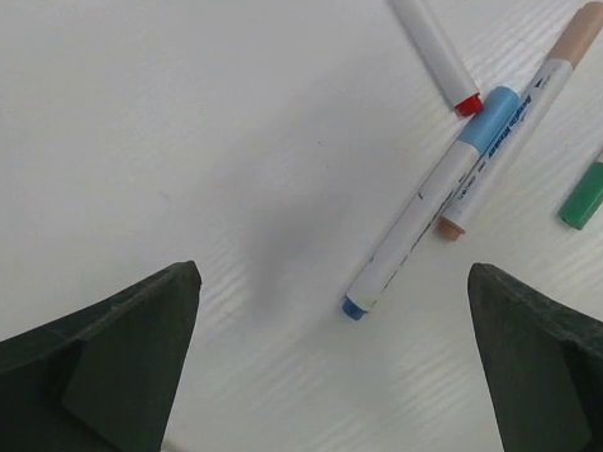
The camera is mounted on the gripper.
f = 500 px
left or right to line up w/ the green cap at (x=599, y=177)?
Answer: right
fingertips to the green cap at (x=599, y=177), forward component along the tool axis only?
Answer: 6.9 centimetres
